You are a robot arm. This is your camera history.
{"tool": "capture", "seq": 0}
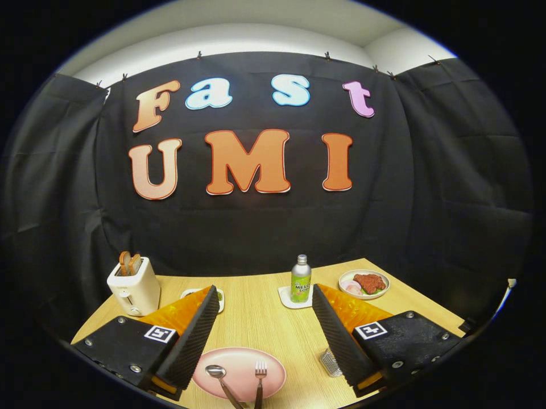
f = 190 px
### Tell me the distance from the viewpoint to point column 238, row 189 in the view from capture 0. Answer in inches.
Around 30.6 in.

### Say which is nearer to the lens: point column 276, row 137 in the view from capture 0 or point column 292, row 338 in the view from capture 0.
Point column 292, row 338 in the view from capture 0.

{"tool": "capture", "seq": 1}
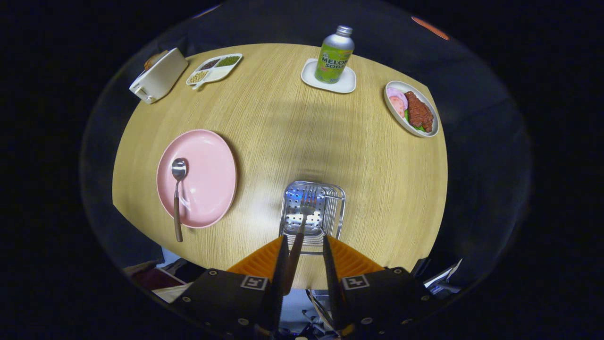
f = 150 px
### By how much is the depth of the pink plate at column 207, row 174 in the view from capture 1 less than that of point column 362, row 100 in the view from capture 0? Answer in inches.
21.8 in.

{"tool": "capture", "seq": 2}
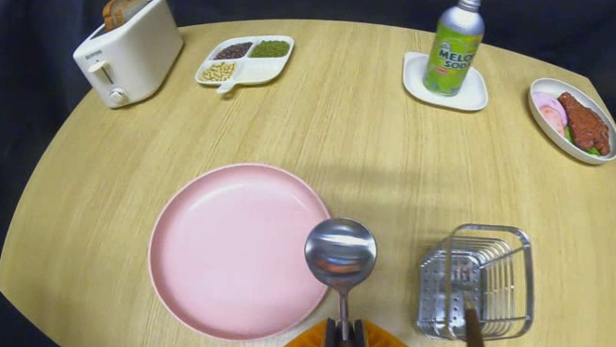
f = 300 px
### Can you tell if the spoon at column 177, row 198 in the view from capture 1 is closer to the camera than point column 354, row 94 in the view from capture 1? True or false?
True.

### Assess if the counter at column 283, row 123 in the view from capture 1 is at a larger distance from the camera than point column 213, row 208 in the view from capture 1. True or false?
True.

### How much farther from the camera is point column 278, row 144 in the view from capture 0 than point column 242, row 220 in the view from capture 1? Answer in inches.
20.1 in.

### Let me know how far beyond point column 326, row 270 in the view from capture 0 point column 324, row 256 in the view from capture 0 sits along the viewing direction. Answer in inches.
Around 5.2 in.

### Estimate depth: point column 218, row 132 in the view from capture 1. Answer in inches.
Around 10.7 in.

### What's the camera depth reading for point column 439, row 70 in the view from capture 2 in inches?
Around 15.0 in.

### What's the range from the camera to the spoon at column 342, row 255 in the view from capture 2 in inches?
Around 5.4 in.

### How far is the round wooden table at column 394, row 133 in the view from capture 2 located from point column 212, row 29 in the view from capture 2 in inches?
Around 21.1 in.

